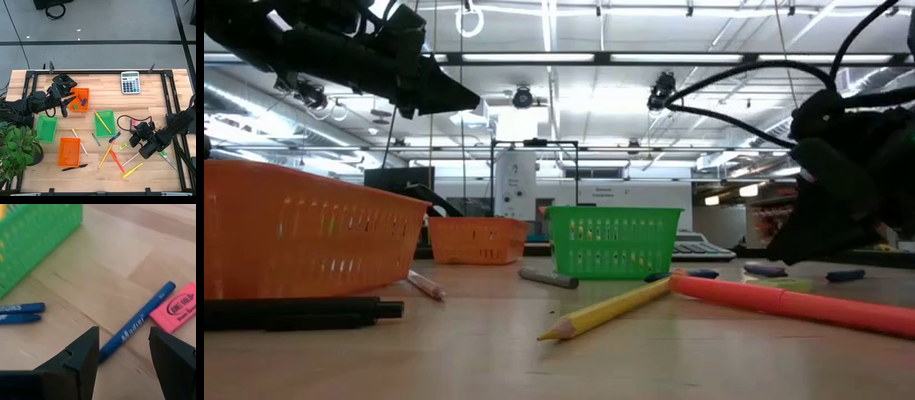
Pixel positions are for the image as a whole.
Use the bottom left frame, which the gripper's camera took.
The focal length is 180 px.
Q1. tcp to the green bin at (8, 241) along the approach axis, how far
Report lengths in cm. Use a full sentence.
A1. The along-axis distance from the fingertips to the green bin at (8, 241) works out to 4.6 centimeters.

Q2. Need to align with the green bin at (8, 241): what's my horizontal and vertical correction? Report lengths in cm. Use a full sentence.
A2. To center the green bin at (8, 241) on the tool axis, the gripper moves 8.9 centimeters to the left and 5.2 centimeters up.

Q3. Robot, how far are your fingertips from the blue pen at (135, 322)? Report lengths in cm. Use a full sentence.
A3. From the end effector fingertips to the blue pen at (135, 322) it is 2.0 centimeters.

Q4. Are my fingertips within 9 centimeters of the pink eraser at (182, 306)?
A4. Yes

